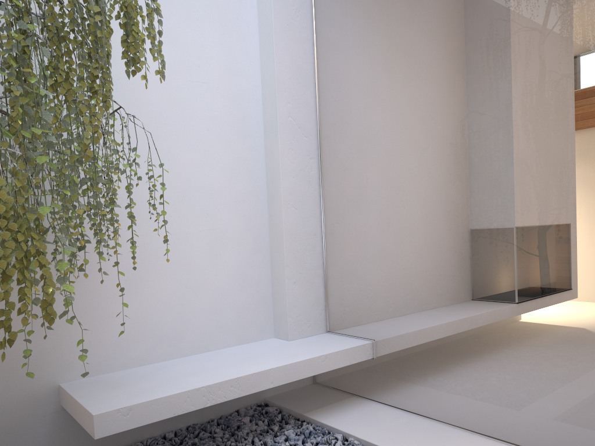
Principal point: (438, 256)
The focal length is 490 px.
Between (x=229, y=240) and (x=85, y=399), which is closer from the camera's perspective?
(x=85, y=399)

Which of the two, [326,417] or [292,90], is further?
[292,90]

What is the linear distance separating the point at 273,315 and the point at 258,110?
53.2 inches

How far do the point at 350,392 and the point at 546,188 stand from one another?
1.92 metres

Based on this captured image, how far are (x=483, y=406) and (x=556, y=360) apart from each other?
51 centimetres

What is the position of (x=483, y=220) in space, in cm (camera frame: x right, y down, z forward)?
(23, -17, 238)

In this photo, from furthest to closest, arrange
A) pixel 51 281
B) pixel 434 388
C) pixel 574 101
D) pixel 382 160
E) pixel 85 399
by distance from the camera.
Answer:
pixel 382 160 → pixel 434 388 → pixel 85 399 → pixel 574 101 → pixel 51 281

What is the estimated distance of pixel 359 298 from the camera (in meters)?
3.09

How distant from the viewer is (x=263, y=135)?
3.20 meters

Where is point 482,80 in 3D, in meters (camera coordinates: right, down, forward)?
(0.21, -0.84, 2.33)

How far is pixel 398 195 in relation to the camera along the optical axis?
278cm

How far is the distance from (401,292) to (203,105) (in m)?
1.64

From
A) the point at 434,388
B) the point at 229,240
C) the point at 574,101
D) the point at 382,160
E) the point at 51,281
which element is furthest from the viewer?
the point at 229,240

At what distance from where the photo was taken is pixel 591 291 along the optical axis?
2.02 metres

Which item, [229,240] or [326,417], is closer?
[326,417]

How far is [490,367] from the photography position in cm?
241

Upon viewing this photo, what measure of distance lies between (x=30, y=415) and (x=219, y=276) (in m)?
1.10

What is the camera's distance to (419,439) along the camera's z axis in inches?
97.5

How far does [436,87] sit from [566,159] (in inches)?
34.3

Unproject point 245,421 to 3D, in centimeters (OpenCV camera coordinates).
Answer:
(-111, 99, 291)

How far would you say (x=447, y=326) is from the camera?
2.59 m

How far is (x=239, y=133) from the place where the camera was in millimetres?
3083

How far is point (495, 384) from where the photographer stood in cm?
239
